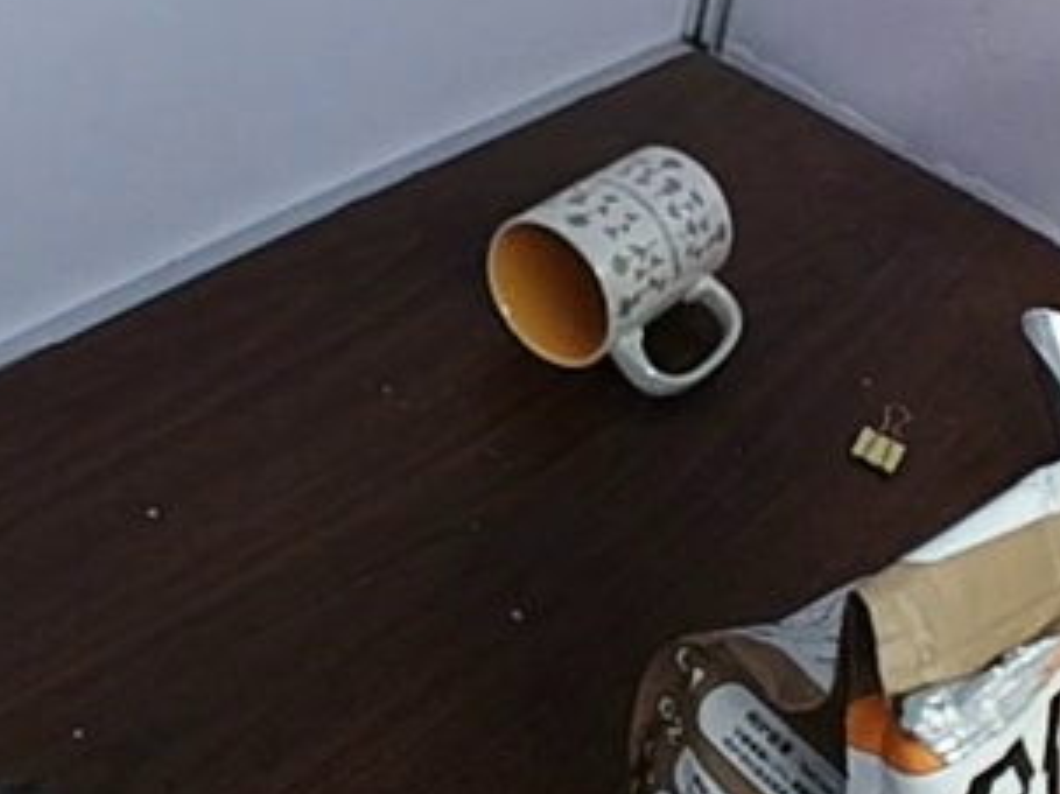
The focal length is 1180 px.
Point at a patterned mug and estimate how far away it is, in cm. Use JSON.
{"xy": [617, 264], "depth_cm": 60.1}
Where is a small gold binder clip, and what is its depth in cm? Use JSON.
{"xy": [879, 442], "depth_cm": 62.5}
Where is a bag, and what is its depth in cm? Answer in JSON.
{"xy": [1044, 746], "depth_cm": 25.4}
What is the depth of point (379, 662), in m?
0.486
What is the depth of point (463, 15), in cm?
78.8
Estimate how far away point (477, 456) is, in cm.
58.8
